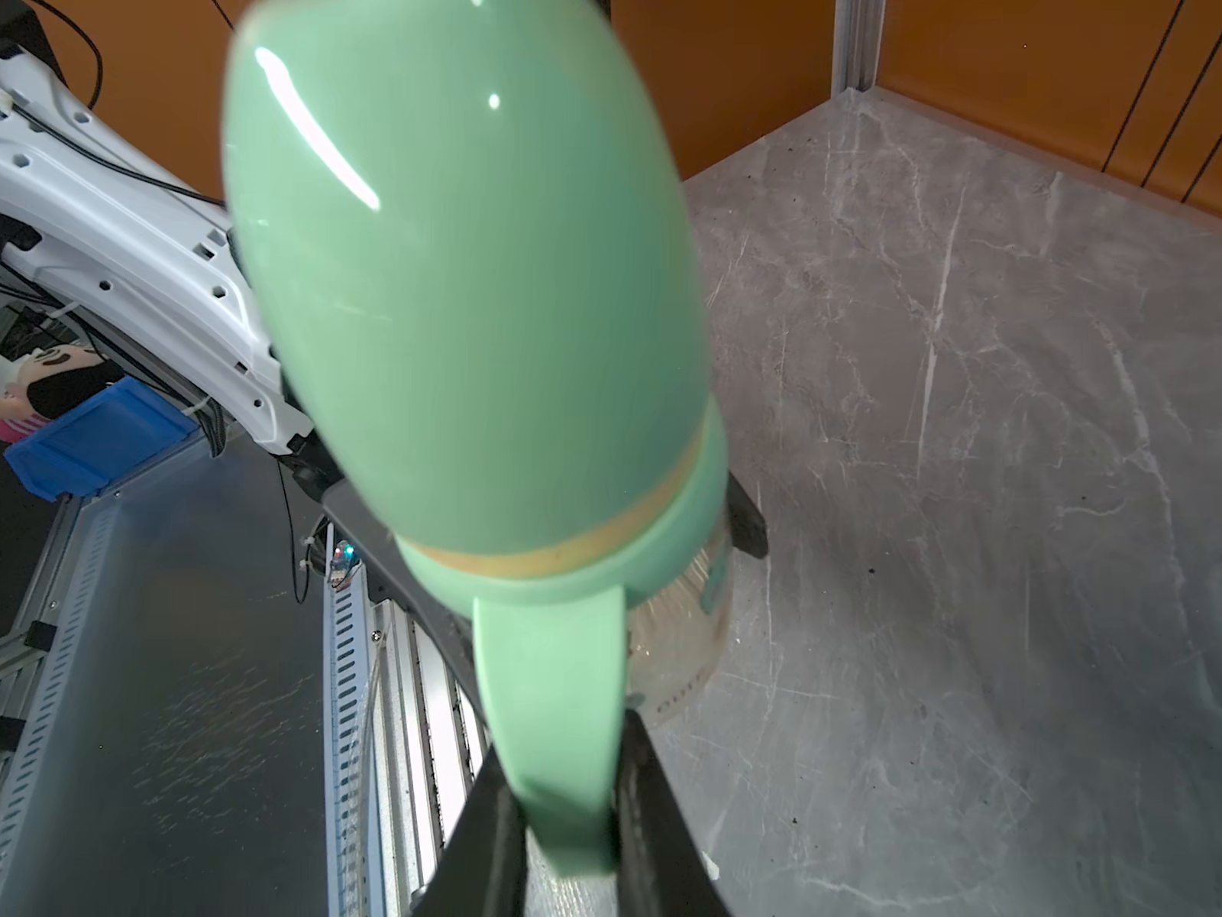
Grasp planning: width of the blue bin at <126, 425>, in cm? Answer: Around 11.8 centimetres
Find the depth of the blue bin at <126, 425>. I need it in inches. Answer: Around 28.6 inches
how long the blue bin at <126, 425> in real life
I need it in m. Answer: Around 0.234 metres
